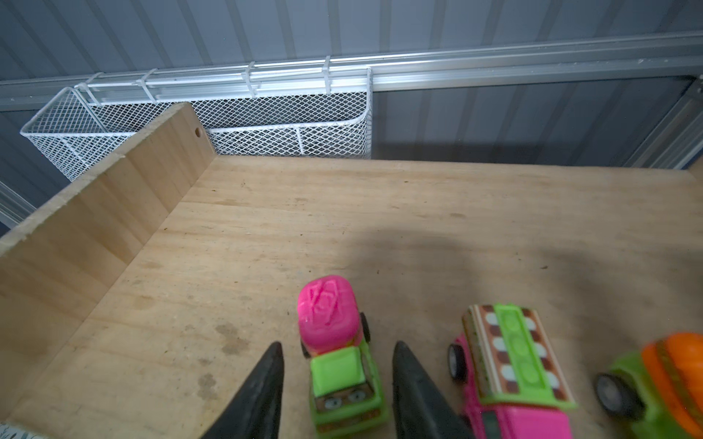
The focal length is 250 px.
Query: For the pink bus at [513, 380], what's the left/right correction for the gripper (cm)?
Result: About 5.7 cm right.
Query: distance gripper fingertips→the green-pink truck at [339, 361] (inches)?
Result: My estimate: 0.2 in.
